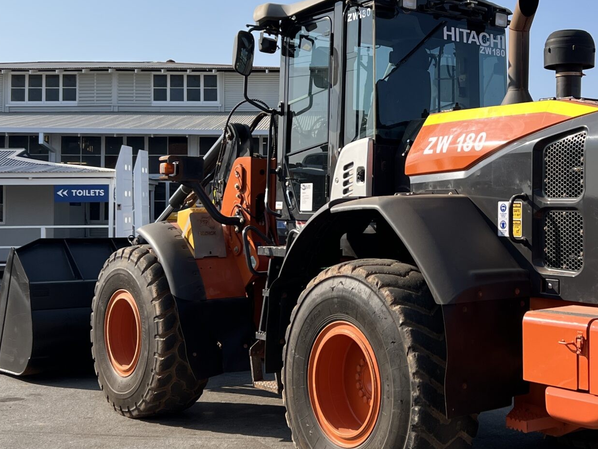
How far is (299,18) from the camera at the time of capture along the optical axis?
6315mm

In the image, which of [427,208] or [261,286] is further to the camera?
[261,286]

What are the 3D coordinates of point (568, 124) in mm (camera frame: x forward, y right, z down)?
(4428, 1379, -515)

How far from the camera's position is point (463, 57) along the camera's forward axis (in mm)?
5817

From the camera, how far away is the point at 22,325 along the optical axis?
8.66m

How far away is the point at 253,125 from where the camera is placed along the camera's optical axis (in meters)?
7.02

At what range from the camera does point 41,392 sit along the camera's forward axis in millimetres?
8203

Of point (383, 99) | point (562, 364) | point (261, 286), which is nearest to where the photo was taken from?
point (562, 364)

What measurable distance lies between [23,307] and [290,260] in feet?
12.9

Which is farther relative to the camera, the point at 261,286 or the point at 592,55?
the point at 261,286

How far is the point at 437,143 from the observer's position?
5.18 metres

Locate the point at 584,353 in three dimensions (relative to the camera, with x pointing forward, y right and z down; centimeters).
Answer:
(388, 127, 58)

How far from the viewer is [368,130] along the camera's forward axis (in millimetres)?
5550

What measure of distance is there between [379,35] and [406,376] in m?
2.30

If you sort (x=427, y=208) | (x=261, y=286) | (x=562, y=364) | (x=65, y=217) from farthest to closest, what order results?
(x=65, y=217) → (x=261, y=286) → (x=427, y=208) → (x=562, y=364)

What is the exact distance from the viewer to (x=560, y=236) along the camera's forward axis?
14.5ft

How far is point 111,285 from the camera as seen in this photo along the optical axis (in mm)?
7375

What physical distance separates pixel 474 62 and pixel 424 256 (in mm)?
1943

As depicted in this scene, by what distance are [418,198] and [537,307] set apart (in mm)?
864

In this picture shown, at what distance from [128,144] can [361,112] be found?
2585cm

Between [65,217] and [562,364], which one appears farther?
[65,217]

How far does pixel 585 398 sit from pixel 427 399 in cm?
80

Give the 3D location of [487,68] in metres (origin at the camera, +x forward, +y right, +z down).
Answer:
(5.92, 1.28, -1.06)
